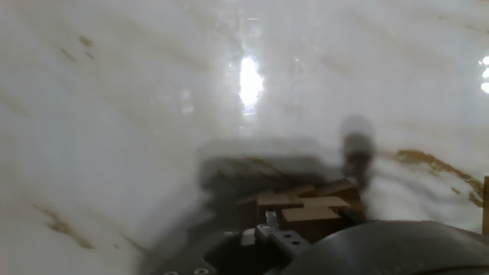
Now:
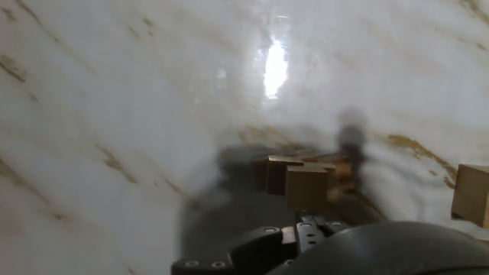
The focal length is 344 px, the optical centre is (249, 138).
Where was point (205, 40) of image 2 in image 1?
[160, 56]
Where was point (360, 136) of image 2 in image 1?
[364, 152]
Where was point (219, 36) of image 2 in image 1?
[178, 49]
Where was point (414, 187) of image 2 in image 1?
[435, 210]
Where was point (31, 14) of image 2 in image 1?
out of view
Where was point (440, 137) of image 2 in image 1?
[458, 146]
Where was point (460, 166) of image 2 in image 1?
[485, 178]
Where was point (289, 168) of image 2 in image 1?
[286, 215]
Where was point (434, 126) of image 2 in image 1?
[450, 134]
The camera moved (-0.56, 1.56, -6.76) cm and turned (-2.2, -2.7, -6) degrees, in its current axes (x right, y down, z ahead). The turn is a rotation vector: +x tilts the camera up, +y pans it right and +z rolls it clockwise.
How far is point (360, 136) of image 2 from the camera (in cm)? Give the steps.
In image 1: (364, 152)
Lens distortion: small
With the camera's turn undone = (364, 152) rotated by (2.2, 2.7, 6) degrees = (381, 152)
Shift in x = 381 - 360 = 21 px
Pixels from centre = 381 - 249 = 132 px
Depth = (focal length × move right - pixels from centre × move ahead) / shift = (344 × (-0.56) - 132 × (-6.76)) / 21 = (-192.64 - (-892.32)) / 21 = 699.68 / 21 = 33.3 cm
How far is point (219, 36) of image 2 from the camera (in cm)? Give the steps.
In image 1: (178, 49)
Lens distortion: small
With the camera's turn undone = (178, 49) rotated by (2.2, 2.7, 6) degrees = (204, 29)
Shift in x = 204 - 219 = -15 px
Pixels from centre = 204 - 249 = -45 px
Depth = (focal length × move right - pixels from centre × move ahead) / shift = (344 × (-0.56) - (-45) × (-6.76)) / (-15) = (-192.64 - 304.2) / (-15) = -496.84 / (-15) = 33.1 cm
